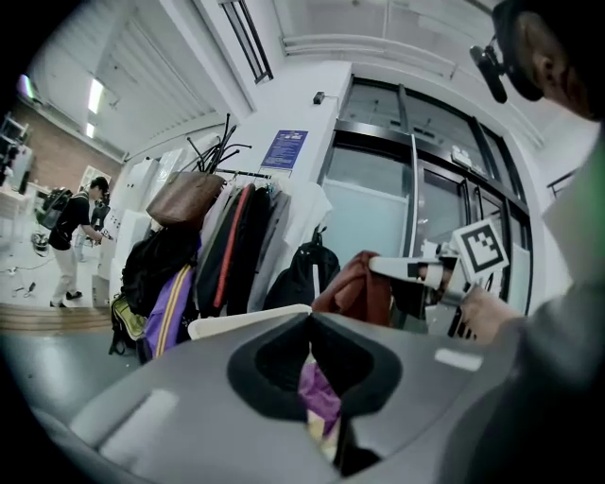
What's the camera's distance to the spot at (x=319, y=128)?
Somewhere near 109.6 centimeters.

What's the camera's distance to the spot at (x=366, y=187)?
Somewhere near 133.7 centimeters.

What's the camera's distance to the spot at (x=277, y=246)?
Somewhere near 65.8 centimeters.

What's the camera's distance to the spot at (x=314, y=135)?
Somewhere near 108.1 centimeters.

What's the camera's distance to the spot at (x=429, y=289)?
Somewhere near 16.3 centimeters.

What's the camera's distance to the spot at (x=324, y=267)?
Somewhere near 69.6 centimeters.

